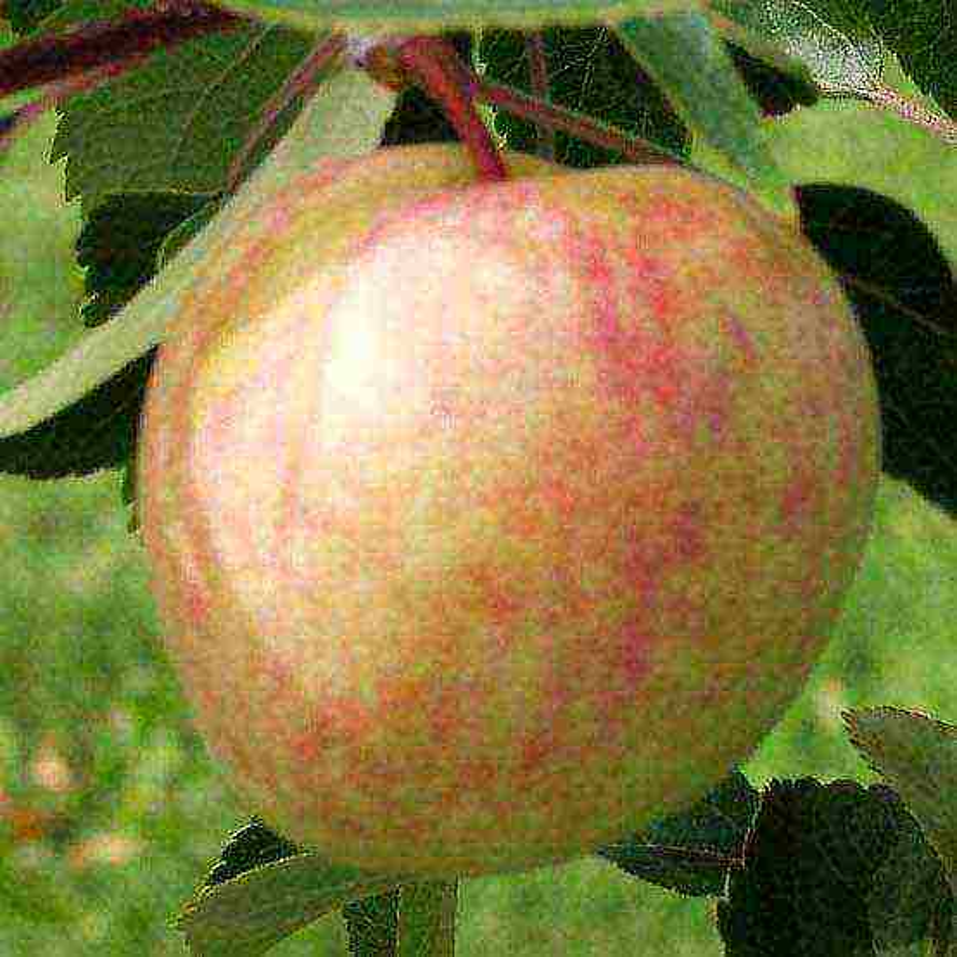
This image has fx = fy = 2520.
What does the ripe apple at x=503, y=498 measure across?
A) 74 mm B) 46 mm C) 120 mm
A
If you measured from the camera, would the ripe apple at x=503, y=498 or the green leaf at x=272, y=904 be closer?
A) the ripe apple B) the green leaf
A
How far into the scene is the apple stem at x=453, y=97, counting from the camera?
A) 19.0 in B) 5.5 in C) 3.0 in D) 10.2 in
D
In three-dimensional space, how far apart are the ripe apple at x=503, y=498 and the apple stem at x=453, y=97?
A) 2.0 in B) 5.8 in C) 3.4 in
A
